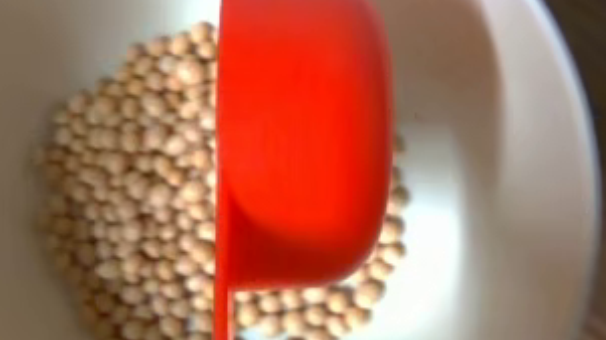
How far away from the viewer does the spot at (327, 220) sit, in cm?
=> 9.9 cm
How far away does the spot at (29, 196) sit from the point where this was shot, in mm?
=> 195 mm
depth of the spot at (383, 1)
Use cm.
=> 16.6 cm
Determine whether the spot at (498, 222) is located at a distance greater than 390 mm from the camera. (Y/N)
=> N
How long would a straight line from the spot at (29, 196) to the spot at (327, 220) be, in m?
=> 0.130 m
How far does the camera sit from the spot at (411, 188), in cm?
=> 19.8 cm
